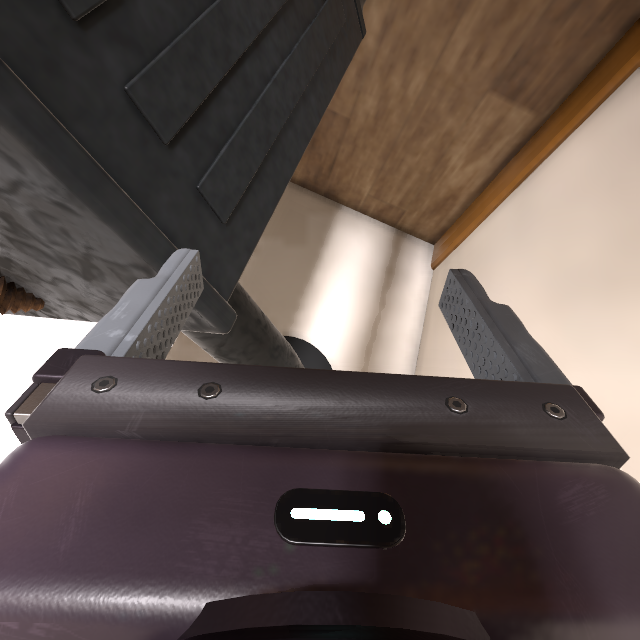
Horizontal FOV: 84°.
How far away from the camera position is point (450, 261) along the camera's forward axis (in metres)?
0.994

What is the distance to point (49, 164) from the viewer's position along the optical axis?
7.26 inches

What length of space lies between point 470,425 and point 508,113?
915mm

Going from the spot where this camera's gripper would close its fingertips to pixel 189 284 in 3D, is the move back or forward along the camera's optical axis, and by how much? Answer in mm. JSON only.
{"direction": "back", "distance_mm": 18}

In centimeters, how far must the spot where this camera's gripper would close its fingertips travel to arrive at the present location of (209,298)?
15.4

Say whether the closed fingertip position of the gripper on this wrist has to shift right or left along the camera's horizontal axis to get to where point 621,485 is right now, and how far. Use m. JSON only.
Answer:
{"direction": "right", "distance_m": 0.049}

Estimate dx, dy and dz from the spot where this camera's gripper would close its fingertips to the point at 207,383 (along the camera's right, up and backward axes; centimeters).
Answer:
(-2.5, -3.2, 9.0)

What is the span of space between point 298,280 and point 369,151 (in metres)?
0.387

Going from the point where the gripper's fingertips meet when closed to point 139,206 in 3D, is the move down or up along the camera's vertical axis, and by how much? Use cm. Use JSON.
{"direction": "up", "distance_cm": 5.8}

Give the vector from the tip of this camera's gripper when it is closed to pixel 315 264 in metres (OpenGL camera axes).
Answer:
(-0.014, 0.136, -0.824)

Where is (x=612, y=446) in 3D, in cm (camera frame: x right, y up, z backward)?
(5.6, -2.4, -6.7)

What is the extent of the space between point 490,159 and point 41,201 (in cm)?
92.2

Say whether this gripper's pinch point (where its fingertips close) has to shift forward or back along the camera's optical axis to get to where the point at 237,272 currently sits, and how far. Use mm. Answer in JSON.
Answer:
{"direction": "forward", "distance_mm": 170}

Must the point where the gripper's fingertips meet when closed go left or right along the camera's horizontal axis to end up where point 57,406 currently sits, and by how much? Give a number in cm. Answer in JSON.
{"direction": "left", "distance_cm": 5.0}

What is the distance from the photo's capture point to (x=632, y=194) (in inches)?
18.77

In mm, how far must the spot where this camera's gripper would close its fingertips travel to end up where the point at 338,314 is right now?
778

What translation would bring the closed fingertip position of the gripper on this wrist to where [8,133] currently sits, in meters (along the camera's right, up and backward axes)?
(-0.153, 0.071, -0.009)

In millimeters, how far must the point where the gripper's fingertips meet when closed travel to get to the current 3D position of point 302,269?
816

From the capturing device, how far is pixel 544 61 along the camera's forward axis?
0.670 m

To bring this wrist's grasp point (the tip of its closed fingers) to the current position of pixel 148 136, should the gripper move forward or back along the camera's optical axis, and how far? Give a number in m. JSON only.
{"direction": "forward", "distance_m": 0.081}
